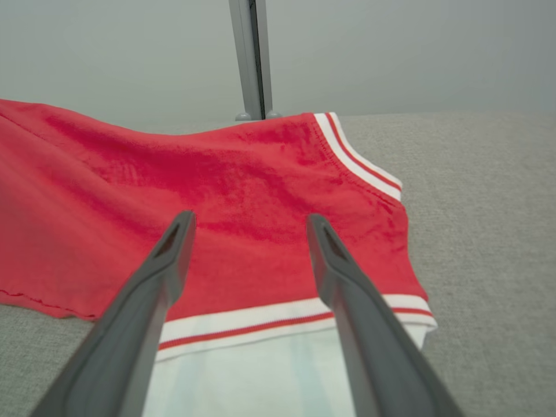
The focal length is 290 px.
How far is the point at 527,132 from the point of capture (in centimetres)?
29.9

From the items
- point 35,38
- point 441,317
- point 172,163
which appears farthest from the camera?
point 35,38

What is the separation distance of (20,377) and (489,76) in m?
0.757

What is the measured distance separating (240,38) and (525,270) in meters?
0.561

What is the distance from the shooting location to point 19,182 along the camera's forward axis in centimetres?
19.7

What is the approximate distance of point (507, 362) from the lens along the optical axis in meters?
0.141

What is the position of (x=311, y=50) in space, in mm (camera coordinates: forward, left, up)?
(542, -63, 303)

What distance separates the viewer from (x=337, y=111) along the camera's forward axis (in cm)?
62.2

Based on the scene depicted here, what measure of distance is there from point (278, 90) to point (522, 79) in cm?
46.0

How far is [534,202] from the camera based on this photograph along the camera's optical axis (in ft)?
0.714

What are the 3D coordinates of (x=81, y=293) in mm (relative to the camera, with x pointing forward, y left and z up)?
(163, 120, -53)

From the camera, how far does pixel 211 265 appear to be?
0.166m

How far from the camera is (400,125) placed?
324 mm

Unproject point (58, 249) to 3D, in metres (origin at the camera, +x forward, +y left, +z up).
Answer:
(0.175, 0.146, -0.027)

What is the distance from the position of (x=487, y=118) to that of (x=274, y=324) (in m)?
0.341

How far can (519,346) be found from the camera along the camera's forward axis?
0.146 m

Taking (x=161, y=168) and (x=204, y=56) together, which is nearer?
(x=161, y=168)

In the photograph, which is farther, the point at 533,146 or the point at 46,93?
the point at 46,93

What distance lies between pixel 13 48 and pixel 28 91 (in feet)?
0.326

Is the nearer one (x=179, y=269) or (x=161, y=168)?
(x=179, y=269)

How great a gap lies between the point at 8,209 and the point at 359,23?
0.573 meters

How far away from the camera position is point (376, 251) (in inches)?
6.73

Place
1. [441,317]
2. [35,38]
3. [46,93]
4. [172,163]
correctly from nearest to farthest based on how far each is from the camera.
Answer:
1. [441,317]
2. [172,163]
3. [35,38]
4. [46,93]
